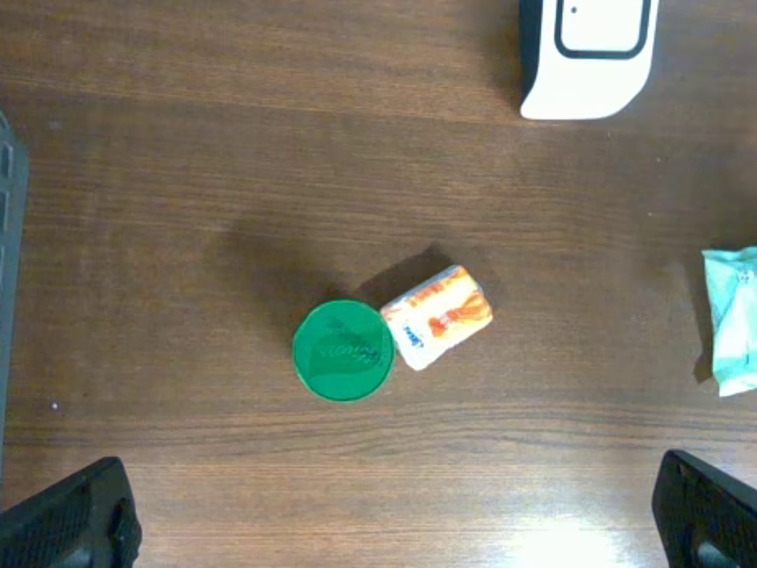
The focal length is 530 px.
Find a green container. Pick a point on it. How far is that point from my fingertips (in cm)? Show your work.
Where the fingertips would meet: at (392, 483), depth ~ 9.5 cm
Green container: at (342, 338), depth ~ 34.0 cm
Ahead = object depth - fingertip depth = 34.0 - 9.5 = 24.5 cm
Right of the fingertips ~ -3.4 cm
Down from the fingertips ~ -0.7 cm
Distance = sqrt(ahead**2 + right**2 + down**2) = sqrt(24.5**2 + (-3.4)**2 + (-0.7)**2) = 24.7 cm
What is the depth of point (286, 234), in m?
0.420
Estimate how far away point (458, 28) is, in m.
0.447
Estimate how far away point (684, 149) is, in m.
0.473
